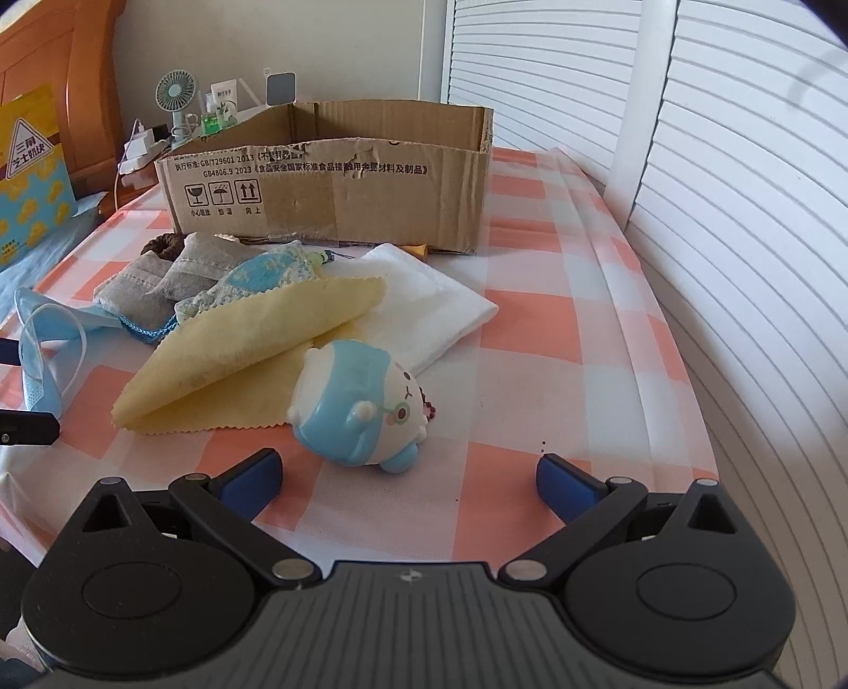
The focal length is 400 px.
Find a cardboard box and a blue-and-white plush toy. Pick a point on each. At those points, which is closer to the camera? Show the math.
Cardboard box: pixel (343, 170), depth ~ 23.2 cm
Blue-and-white plush toy: pixel (358, 407), depth ~ 12.7 cm
Depths: 12.7 < 23.2
Closer: blue-and-white plush toy
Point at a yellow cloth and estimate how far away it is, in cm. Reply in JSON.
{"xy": [228, 369], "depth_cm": 16.2}
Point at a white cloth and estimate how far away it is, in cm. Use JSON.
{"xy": [428, 312], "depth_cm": 20.9}
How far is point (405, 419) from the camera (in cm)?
13.8
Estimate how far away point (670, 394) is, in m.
0.181
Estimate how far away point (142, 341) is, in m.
0.203
